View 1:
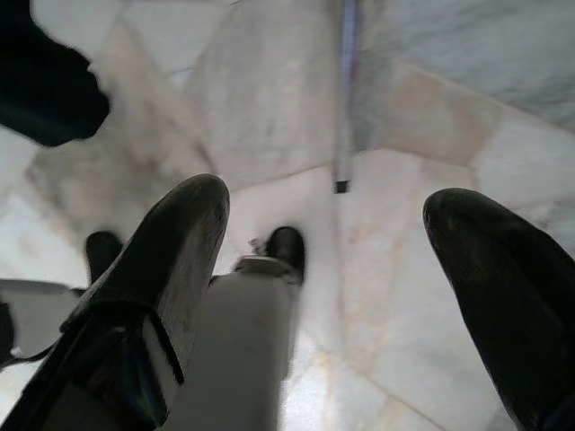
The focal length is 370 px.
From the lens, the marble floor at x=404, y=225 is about 24.4 in away.
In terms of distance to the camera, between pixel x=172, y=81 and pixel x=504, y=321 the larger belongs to pixel x=172, y=81.
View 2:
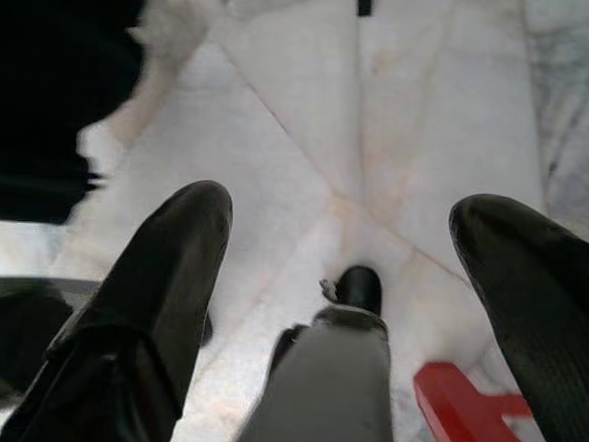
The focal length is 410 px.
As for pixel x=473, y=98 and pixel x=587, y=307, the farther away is pixel x=473, y=98.
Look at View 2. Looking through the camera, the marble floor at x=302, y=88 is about 24.7 in away.
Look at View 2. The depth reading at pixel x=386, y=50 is 23.9 in.
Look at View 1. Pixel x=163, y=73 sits 25.2 in from the camera.
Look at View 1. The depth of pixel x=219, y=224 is 3.7 in.
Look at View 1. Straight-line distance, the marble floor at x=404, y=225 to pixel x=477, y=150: 6.9 in.
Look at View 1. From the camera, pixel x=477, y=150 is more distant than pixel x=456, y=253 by 20.5 in.
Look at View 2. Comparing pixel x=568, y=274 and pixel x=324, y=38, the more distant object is pixel x=324, y=38.
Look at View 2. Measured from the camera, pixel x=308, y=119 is 24.7 in away.
